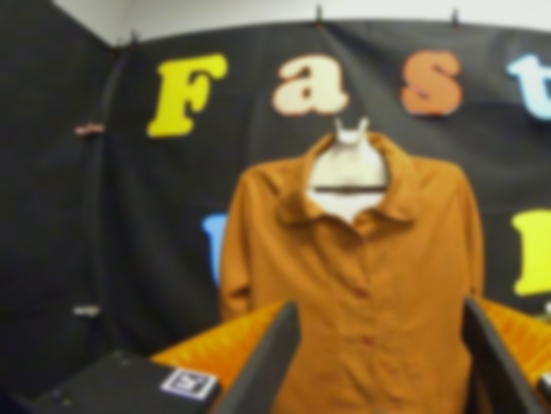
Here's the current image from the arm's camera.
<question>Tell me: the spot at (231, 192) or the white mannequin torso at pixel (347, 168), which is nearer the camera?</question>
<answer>The white mannequin torso at pixel (347, 168)</answer>
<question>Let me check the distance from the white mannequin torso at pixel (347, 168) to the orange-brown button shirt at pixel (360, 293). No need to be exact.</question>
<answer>24 cm</answer>
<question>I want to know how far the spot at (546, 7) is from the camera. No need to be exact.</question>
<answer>92 cm</answer>
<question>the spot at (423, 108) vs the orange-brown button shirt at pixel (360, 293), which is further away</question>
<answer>The spot at (423, 108)</answer>
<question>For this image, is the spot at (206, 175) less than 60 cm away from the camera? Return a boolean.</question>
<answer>False</answer>
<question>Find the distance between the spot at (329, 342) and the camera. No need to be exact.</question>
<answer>51 cm</answer>
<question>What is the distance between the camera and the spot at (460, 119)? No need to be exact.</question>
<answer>89 cm</answer>
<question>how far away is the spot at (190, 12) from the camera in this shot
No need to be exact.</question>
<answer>133 cm</answer>
